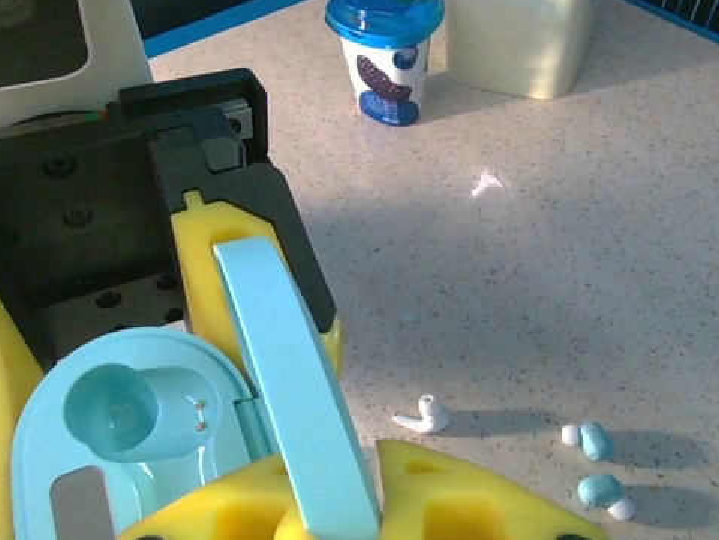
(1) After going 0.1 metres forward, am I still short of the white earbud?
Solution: yes
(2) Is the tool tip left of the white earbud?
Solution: yes
